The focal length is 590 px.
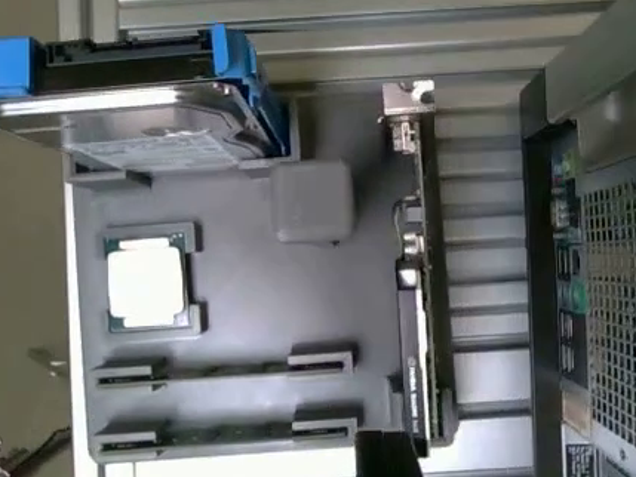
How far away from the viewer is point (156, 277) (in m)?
0.333

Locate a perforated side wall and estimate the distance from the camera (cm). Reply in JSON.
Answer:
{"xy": [629, 314], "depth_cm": 24.0}

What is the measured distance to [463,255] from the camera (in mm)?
347

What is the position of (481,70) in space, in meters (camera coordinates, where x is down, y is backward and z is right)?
(-0.102, -0.349, 0.099)

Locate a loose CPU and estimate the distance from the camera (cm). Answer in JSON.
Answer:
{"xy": [150, 280], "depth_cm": 33.3}

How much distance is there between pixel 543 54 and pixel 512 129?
1.99 inches

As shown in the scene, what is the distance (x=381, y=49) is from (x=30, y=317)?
1119mm

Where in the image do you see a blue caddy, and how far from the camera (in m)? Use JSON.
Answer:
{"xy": [147, 113], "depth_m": 0.214}

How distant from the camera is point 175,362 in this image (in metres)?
0.344

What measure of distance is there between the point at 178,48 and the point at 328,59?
0.562ft

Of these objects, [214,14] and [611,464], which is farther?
[214,14]

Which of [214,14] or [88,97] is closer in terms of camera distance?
[88,97]

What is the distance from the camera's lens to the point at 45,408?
121.7 cm

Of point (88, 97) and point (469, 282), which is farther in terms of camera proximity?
point (469, 282)

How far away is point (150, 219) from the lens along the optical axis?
0.347 m

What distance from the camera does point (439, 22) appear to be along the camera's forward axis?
13.85 inches

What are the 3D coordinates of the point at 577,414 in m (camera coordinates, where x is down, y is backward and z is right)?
(0.092, -0.299, 0.136)

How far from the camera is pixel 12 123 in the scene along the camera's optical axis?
21.6cm

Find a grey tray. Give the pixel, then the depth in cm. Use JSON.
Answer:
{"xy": [236, 262], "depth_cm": 34.4}

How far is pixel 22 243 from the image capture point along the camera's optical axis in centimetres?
124.0
